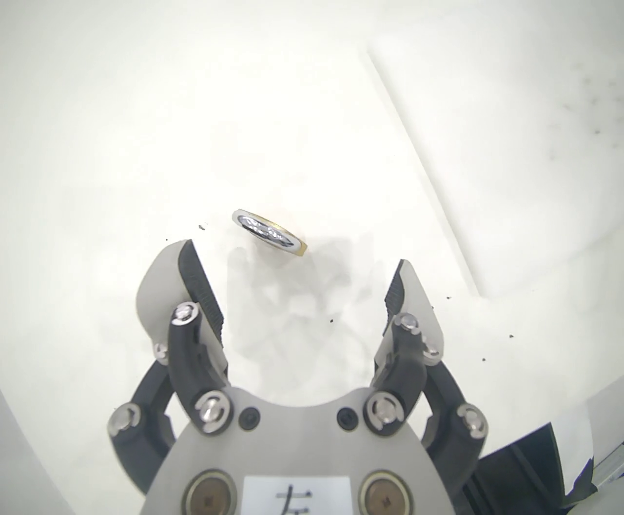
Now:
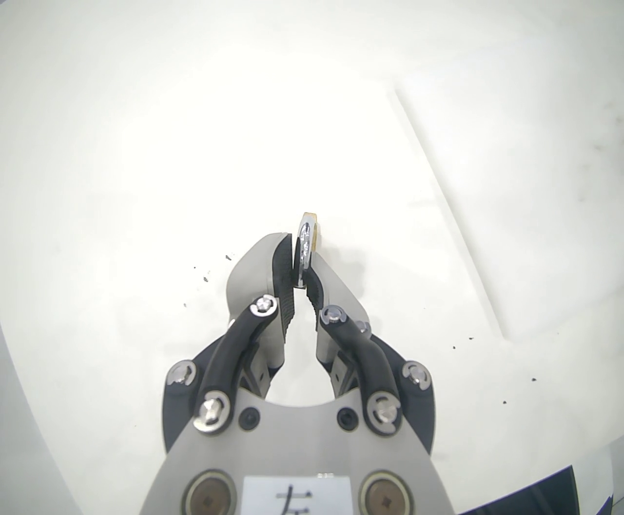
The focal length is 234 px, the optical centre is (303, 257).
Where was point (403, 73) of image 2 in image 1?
[376, 34]
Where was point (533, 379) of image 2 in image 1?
[510, 336]
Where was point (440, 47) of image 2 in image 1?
[412, 9]
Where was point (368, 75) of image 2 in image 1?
[340, 36]
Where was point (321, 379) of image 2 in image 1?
[305, 347]
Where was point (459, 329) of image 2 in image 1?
[437, 290]
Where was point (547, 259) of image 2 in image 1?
[520, 218]
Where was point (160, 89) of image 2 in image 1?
[124, 55]
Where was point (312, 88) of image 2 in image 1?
[283, 50]
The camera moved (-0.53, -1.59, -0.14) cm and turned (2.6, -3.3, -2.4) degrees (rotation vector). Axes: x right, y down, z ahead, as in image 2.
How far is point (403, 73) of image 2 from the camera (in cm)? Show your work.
Same point in image 1: (376, 34)
Lens distortion: too large to triangulate
Estimated depth ≈ 16.1 cm
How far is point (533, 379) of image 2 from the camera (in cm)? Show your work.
Same point in image 1: (510, 336)
Lens distortion: too large to triangulate
Estimated depth ≈ 16.3 cm
